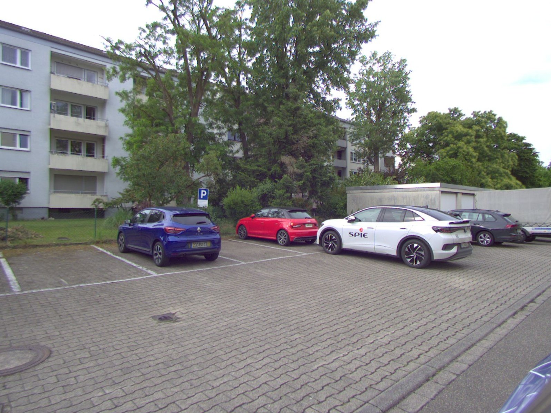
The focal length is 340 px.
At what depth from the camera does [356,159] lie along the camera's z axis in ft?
168

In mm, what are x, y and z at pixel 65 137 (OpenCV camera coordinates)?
(-16199, -5157, 25860)

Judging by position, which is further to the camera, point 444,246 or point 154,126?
point 154,126

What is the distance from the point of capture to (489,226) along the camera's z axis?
1429cm

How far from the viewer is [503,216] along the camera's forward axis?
14.1 m

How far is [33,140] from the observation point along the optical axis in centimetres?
2360

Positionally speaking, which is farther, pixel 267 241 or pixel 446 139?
pixel 446 139

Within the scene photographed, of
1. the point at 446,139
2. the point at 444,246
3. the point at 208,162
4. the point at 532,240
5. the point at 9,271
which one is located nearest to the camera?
the point at 9,271

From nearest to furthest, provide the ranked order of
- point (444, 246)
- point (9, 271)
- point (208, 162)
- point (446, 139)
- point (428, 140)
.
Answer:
point (9, 271) < point (444, 246) < point (208, 162) < point (446, 139) < point (428, 140)

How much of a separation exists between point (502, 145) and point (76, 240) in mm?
47195

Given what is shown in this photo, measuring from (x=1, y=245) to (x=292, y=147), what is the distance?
1325 centimetres

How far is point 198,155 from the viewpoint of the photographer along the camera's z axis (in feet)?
67.0

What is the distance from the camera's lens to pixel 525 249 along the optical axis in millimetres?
13321

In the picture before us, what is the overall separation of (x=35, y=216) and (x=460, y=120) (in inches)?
1755

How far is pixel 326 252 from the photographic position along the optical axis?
11210 mm

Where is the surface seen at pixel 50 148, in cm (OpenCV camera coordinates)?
(-1693, -422, 2523)

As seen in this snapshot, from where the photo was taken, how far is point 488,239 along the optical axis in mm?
14372

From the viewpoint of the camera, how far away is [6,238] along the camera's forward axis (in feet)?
35.3

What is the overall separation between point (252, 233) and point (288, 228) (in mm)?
2044

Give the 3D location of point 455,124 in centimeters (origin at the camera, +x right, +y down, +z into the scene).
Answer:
(2174, -952, 4195)

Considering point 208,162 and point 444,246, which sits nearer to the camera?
point 444,246

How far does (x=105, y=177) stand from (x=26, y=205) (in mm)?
5617

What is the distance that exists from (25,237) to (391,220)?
38.3ft
